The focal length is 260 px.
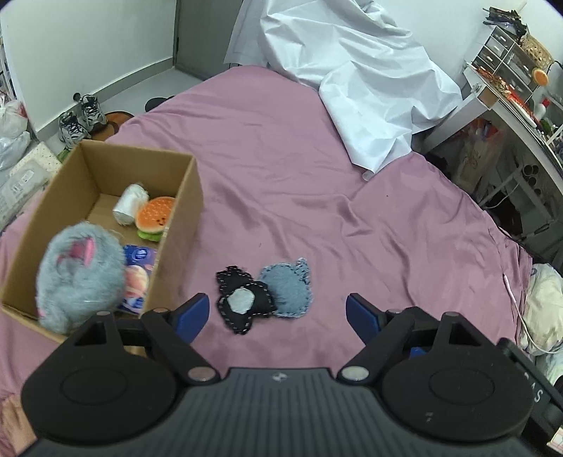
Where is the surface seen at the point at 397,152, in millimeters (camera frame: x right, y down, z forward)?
(218, -152, 431)

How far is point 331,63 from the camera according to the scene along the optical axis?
0.512 m

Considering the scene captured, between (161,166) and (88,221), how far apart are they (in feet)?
0.421

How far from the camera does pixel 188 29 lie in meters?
1.012

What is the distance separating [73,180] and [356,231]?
353 millimetres

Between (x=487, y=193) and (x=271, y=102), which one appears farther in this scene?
(x=487, y=193)

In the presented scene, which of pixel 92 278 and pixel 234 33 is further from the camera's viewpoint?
pixel 234 33

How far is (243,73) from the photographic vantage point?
0.486 meters

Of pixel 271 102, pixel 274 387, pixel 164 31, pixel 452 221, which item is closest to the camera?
pixel 274 387

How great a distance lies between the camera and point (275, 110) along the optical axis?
0.432 m

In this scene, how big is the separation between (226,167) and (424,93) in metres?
0.502

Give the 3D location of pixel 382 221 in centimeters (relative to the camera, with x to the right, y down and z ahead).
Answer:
(15.0, -2.0, 35.8)

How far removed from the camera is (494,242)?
41.4 cm

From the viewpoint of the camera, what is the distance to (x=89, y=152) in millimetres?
222

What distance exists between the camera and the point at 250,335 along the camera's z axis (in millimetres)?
245

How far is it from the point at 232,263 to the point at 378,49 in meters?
0.655

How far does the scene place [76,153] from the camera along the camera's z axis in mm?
212

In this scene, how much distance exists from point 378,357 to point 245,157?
34.1 centimetres

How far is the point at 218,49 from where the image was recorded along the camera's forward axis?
1037mm

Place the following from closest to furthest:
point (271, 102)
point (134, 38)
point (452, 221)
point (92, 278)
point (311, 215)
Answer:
point (92, 278) → point (311, 215) → point (452, 221) → point (271, 102) → point (134, 38)

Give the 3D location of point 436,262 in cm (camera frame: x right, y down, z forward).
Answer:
(23.6, 4.2, 34.0)

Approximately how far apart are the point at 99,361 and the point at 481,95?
59.9 centimetres
